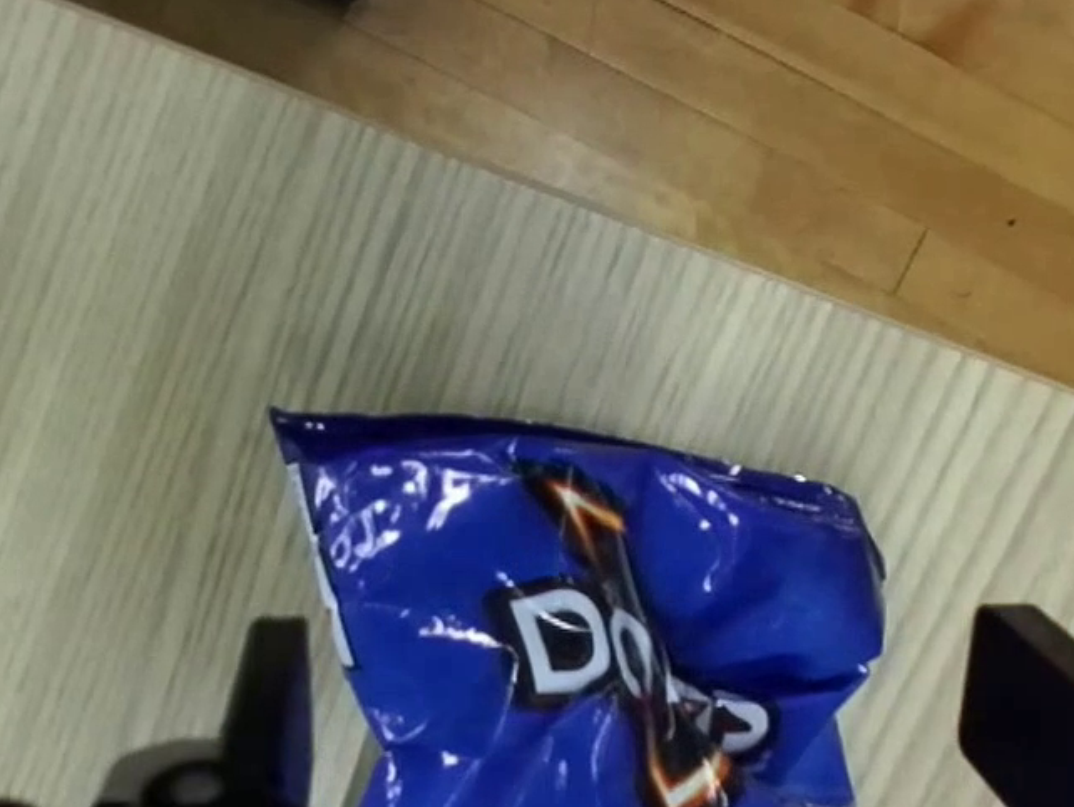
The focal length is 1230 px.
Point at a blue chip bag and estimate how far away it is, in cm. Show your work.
Pixel: (603, 596)
Edges: (346, 668), (861, 679)
Size in pixels = √((861 - 346)² + (679 - 668)²) = 515 px
Real size ≈ 9.6 cm
Distance = focal length · real size / size in pixels = 1230 · 9.6 / 515 = 22.9 cm
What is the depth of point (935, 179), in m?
0.984
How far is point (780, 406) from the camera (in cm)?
25.2
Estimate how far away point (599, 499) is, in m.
0.213
